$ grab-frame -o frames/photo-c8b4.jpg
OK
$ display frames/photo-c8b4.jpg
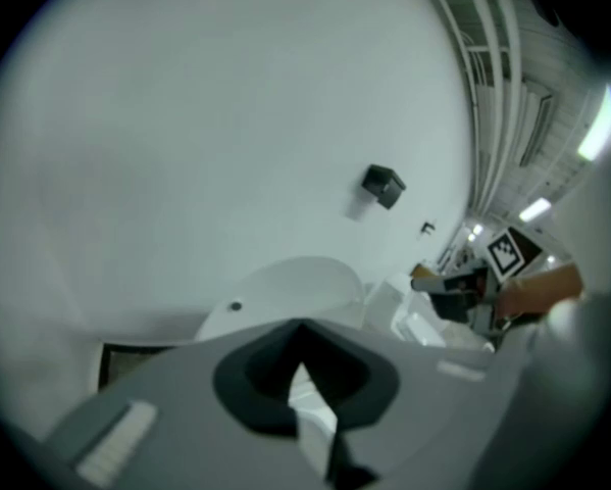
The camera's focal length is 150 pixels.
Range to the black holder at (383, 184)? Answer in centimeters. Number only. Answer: 51.4
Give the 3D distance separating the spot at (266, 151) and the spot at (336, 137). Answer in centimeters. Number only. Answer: 23.0
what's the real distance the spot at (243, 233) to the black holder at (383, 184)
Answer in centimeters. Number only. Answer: 51.6
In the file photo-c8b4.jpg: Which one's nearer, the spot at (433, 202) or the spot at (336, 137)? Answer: spot at (336, 137)
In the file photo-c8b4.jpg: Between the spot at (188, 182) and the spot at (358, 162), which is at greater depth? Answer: spot at (358, 162)
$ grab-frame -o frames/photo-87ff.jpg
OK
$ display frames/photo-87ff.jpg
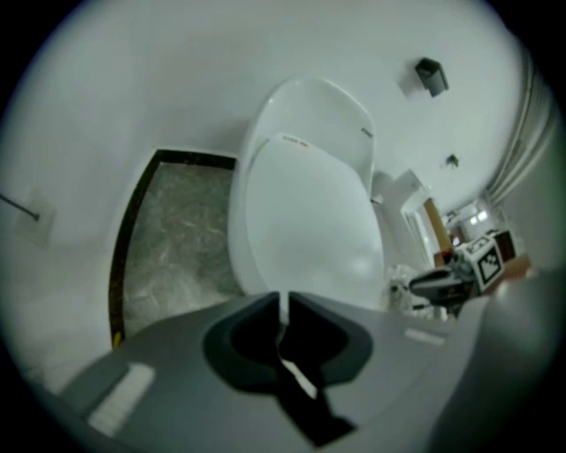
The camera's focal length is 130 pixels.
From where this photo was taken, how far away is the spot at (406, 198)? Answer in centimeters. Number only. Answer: 70.5
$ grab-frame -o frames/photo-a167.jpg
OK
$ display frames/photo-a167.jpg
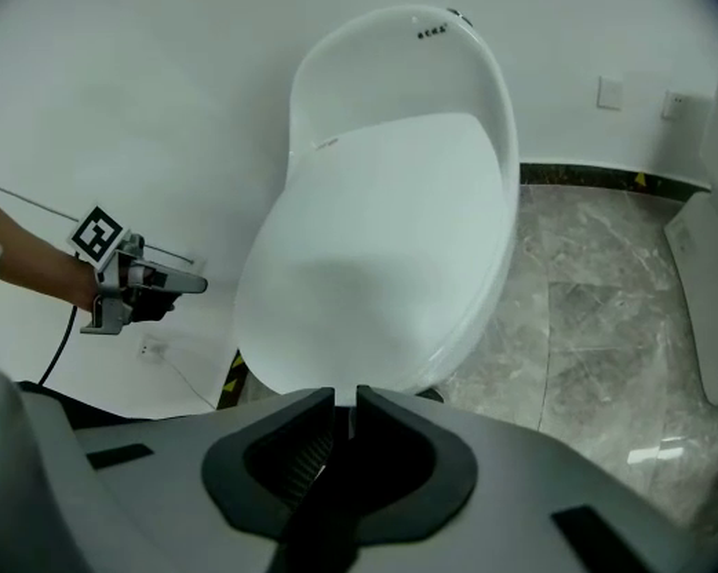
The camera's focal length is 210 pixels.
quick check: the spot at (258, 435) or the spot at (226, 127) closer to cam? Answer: spot at (258, 435)
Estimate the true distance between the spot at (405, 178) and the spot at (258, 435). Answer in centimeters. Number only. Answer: 25.9
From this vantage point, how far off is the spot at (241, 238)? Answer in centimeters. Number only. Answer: 73.2
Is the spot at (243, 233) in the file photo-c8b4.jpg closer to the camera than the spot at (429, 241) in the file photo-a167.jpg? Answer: no
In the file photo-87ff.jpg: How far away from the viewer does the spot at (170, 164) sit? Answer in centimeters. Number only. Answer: 56.1
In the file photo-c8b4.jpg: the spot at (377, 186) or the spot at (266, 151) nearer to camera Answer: spot at (266, 151)
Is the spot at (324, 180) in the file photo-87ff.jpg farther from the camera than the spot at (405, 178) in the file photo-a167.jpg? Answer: yes
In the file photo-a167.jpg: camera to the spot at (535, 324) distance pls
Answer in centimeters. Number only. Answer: 45.3
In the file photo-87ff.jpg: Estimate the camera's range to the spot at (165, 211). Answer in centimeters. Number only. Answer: 47.4
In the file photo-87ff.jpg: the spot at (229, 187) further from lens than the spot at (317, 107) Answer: yes
